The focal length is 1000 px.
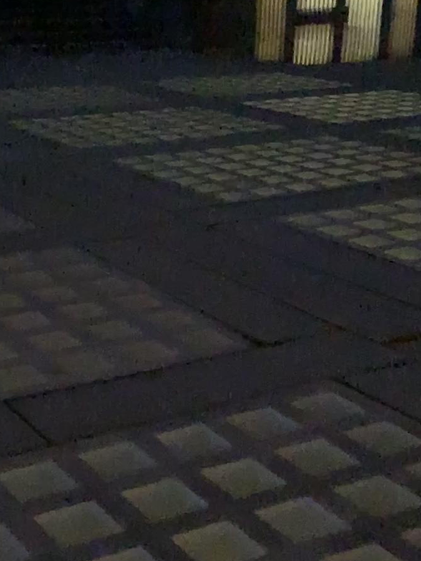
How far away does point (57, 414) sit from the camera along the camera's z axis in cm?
321

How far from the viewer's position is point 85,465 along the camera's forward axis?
2.89 metres

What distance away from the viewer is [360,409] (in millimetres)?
3335

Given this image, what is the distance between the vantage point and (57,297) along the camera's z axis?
432 cm

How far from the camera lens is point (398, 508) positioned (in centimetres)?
273

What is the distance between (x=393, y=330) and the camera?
4058 millimetres

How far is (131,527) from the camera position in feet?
8.51

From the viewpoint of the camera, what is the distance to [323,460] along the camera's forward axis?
298 cm

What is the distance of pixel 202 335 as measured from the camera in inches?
156
